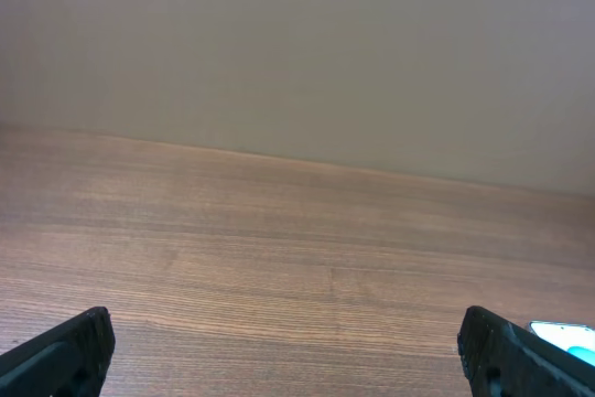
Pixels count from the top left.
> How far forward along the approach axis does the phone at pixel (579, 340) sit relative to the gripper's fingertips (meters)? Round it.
0.17 m
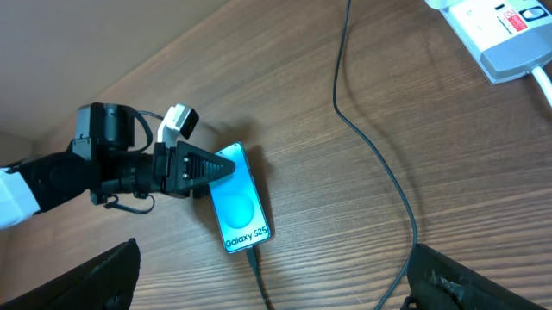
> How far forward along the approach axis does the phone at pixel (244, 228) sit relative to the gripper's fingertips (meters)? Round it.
0.22 m
